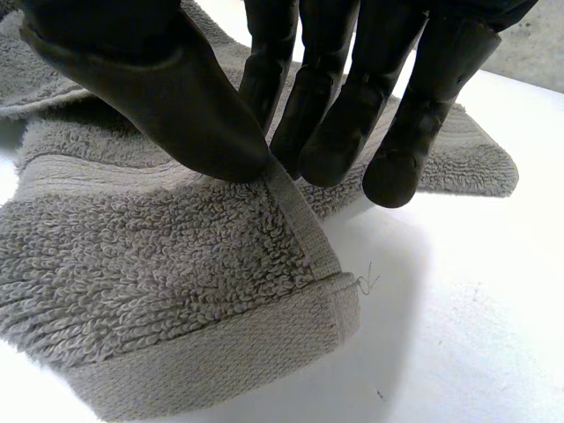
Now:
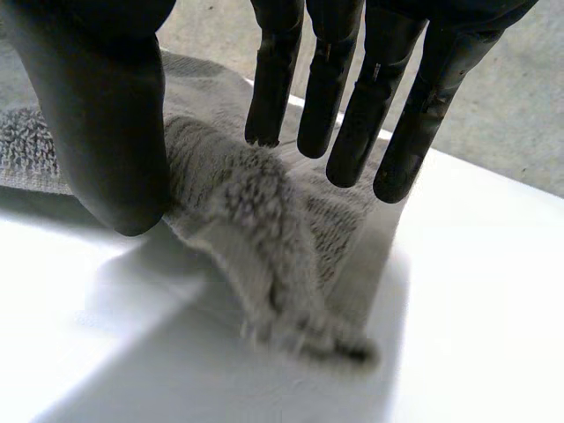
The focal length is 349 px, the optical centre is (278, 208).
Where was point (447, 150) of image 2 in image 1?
[552, 86]
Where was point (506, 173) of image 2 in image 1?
out of view
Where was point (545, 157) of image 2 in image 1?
out of view
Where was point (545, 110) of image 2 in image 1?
out of view
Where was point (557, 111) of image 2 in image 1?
out of view
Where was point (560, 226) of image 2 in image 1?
out of view
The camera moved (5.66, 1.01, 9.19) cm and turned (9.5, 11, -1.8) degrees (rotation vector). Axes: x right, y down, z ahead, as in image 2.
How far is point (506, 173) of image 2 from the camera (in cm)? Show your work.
Match in image 1: out of view, so can't triangulate
Depth by eye ≈ 52.9 cm
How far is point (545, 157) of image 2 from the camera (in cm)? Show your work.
Match in image 1: out of view, so can't triangulate
Depth by eye ≈ 50.3 cm
